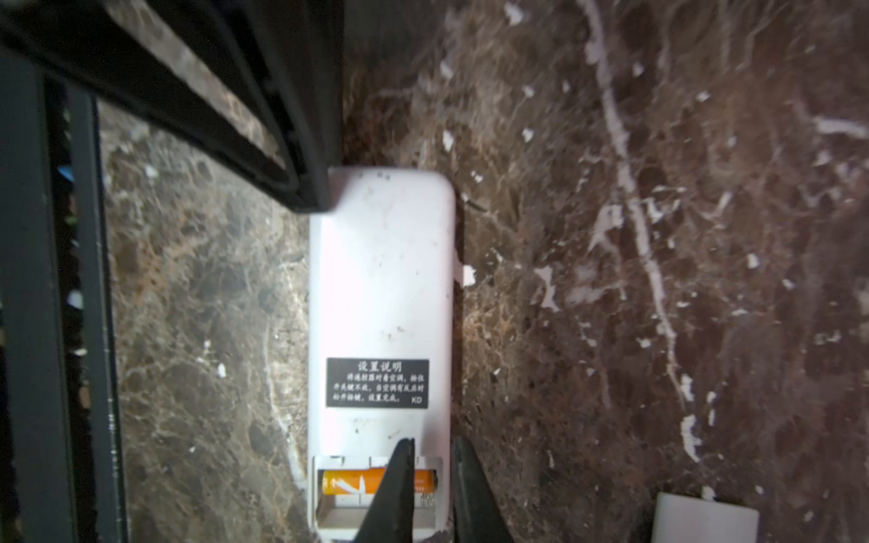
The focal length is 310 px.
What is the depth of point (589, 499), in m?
0.14
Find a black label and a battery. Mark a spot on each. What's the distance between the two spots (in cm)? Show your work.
Black label: at (363, 381), depth ~ 11.0 cm
Battery: at (342, 481), depth ~ 11.4 cm
Difference in the image plane ~ 3.7 cm
Depth difference = 11.4 - 11.0 = 0.4 cm
Distance = sqrt(difference in the image plane**2 + depth difference**2) = sqrt(3.7**2 + 0.4**2) = 3.7 cm
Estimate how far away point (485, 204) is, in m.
0.13
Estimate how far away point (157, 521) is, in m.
0.13
